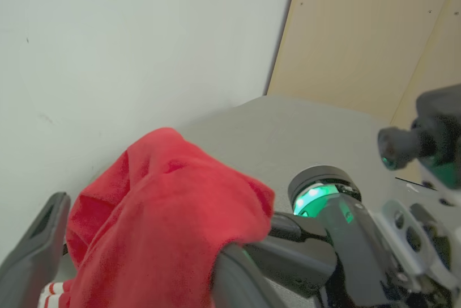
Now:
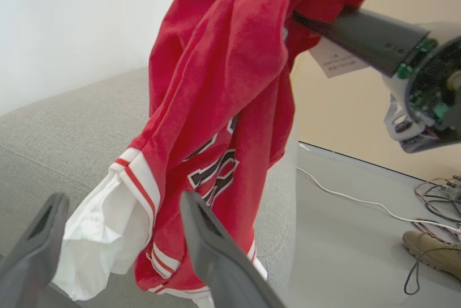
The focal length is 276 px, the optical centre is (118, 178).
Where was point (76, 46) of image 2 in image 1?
[172, 102]
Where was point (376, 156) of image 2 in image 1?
out of view
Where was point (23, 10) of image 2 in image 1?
[133, 82]
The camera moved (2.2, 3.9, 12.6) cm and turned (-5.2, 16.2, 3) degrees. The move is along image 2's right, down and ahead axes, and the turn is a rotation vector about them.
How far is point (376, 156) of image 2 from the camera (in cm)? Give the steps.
Match in image 1: out of view, so can't triangulate
Estimated depth ≈ 121.6 cm
